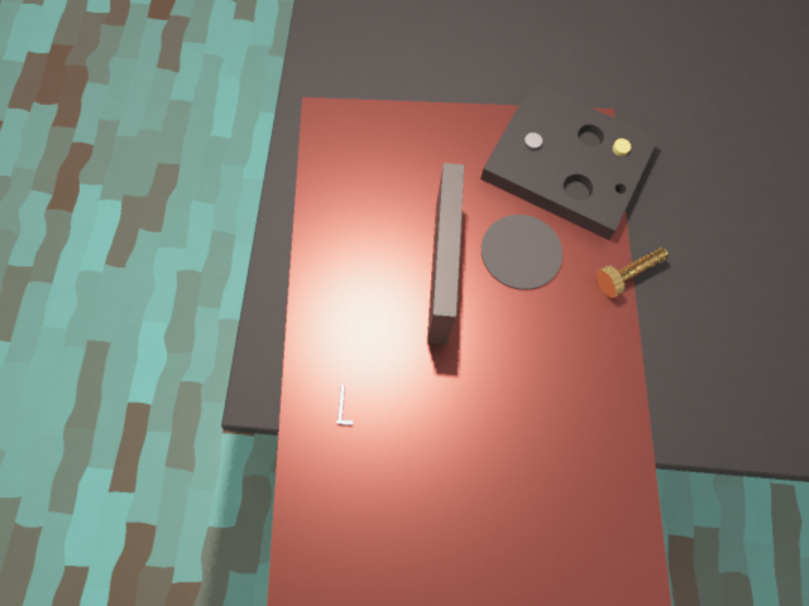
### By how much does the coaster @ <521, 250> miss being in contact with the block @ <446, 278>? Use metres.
0.04

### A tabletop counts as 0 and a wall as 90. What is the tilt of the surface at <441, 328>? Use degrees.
90

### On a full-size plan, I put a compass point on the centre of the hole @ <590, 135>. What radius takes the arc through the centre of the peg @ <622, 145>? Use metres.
0.04

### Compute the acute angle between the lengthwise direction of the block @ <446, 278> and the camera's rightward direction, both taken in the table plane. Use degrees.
86

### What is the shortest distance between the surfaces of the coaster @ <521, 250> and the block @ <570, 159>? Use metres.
0.02

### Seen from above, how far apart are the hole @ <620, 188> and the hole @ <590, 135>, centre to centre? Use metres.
0.08

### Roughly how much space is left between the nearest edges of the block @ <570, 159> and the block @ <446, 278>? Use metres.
0.05

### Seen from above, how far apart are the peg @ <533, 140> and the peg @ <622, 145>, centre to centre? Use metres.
0.12

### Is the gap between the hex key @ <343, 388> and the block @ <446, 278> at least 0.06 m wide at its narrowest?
yes

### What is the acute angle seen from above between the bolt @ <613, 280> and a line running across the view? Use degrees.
29

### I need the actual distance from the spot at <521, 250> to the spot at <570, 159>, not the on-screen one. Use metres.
0.14

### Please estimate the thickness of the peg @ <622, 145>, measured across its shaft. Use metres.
0.02

